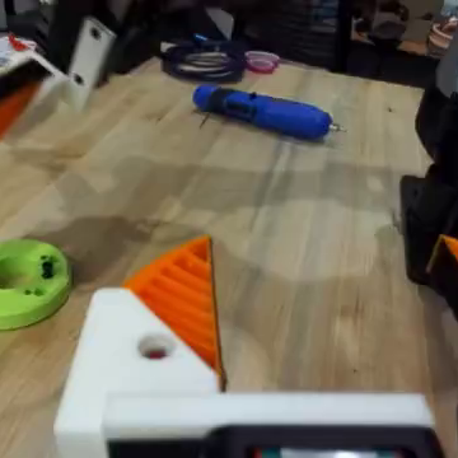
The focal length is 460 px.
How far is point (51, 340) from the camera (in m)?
0.341
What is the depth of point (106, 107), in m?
0.681
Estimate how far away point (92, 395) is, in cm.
10.7
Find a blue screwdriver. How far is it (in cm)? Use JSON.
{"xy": [299, 120], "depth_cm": 62.6}
